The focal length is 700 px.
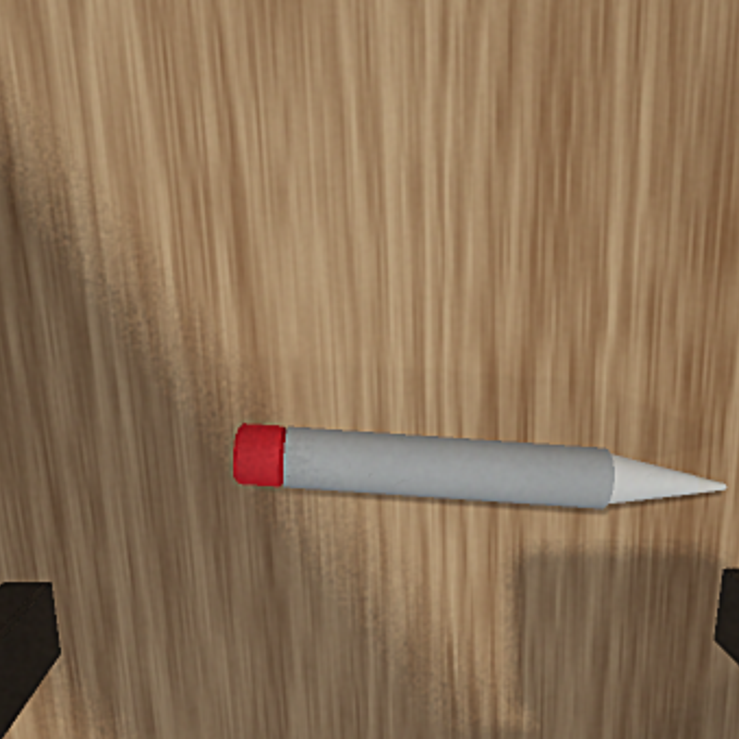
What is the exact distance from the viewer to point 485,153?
15.1cm

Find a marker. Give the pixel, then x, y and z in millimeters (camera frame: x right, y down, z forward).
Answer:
(450, 467), at (17, 21, 146)

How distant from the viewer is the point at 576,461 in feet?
0.487

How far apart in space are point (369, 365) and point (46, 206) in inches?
3.03

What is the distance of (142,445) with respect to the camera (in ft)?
0.517

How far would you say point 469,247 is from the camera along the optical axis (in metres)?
0.154

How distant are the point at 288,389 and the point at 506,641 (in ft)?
0.267

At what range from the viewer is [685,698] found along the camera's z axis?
0.555ft

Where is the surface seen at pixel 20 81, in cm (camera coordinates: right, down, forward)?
(-7.2, -5.9, 14.7)

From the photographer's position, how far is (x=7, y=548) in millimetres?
160

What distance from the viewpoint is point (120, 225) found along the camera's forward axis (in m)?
0.151

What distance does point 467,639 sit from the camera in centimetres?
16.6

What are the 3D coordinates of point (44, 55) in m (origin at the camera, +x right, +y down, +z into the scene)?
(-0.066, -0.063, 0.147)

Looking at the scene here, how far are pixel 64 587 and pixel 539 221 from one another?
0.453 feet
